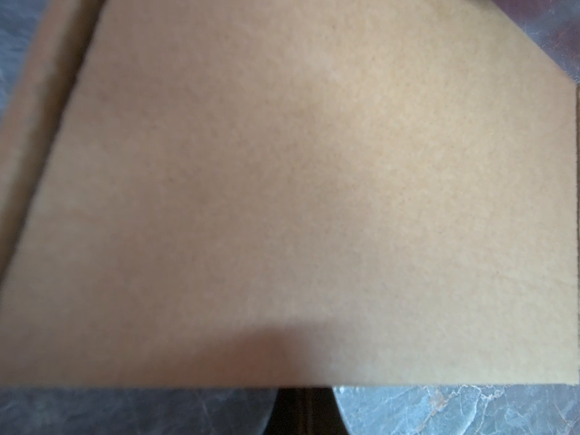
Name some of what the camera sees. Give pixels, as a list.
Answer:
- lid (298, 188)

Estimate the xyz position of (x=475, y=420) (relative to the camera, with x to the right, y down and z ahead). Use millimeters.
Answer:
(106, 109, 134)

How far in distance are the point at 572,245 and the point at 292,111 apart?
0.14 meters

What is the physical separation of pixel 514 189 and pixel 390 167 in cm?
6.3

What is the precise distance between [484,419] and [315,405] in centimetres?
14.5

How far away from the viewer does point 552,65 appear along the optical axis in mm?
112

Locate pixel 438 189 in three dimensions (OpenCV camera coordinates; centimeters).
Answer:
(5.3, -1.0, 8.4)

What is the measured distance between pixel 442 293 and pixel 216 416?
8.8cm

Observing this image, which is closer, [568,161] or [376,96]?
[376,96]

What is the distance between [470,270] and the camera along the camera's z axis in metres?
0.09

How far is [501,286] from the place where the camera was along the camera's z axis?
9.0cm

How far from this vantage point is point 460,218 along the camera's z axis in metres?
0.09

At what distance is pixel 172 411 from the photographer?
0.08 m

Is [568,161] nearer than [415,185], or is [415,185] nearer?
[415,185]

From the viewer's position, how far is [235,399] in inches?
3.56

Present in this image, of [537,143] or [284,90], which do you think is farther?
[537,143]

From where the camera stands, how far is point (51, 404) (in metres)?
0.07

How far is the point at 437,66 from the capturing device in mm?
87
